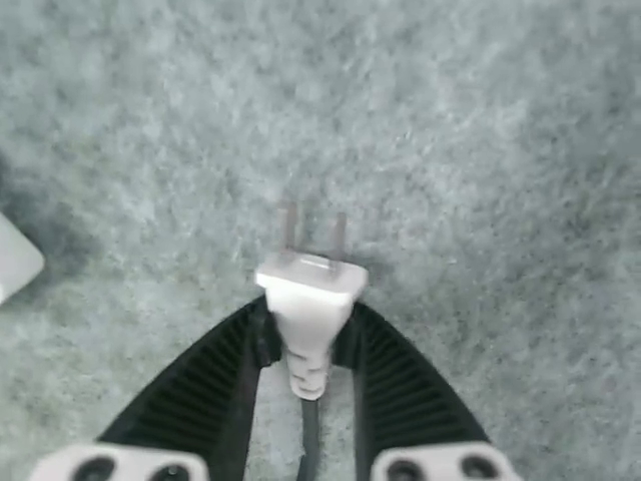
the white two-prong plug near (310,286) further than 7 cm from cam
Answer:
Yes
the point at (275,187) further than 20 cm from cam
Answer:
No
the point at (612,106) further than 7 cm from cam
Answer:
Yes
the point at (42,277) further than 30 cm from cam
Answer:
No
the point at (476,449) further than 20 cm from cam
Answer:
No
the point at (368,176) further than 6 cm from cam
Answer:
Yes
